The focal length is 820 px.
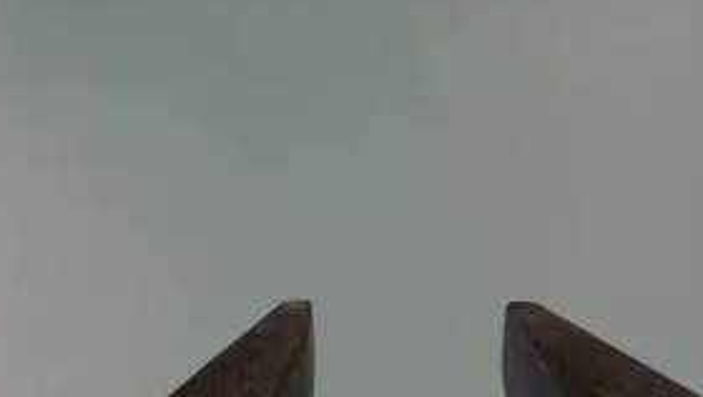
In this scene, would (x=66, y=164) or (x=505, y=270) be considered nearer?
(x=505, y=270)

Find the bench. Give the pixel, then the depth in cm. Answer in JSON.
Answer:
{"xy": [606, 11], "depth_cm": 27.4}

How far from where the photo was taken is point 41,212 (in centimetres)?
27.9

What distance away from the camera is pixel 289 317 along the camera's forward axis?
0.10 m

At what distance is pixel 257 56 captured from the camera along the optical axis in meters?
0.29

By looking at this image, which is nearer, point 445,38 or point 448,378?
point 448,378

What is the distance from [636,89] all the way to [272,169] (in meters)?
0.12

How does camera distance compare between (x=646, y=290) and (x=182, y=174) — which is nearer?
(x=646, y=290)

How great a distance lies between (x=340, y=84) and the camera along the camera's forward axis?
0.28 meters

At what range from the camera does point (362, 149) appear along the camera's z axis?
0.27 meters

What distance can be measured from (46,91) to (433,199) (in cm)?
14.9

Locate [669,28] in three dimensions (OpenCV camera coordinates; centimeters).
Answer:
(10.4, -5.6, 26.8)

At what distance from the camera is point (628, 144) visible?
25.6 centimetres

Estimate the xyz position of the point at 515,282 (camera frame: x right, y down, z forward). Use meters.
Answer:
(0.049, 0.025, 0.245)

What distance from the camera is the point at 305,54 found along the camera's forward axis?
28.6 cm

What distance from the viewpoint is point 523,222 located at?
9.90 inches

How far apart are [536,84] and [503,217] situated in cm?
4.8

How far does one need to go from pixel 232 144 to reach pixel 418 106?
64mm
